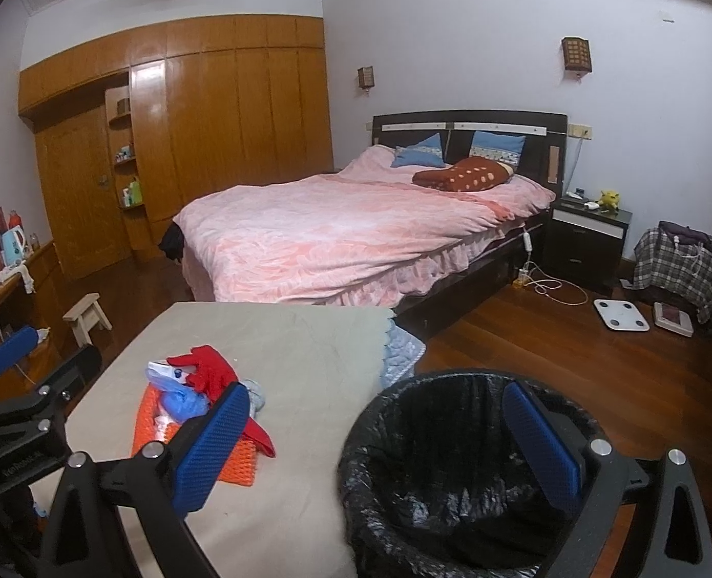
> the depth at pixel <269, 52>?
About 8.9 ft
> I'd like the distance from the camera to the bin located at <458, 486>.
About 1.3 ft
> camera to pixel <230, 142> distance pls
About 9.6 ft
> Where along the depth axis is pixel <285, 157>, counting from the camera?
About 11.2 ft
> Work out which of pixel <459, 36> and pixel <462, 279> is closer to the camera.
Pixel <462, 279>
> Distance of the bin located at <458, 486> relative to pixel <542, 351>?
About 3.2 ft
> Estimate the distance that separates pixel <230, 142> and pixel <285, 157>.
About 2.3 ft
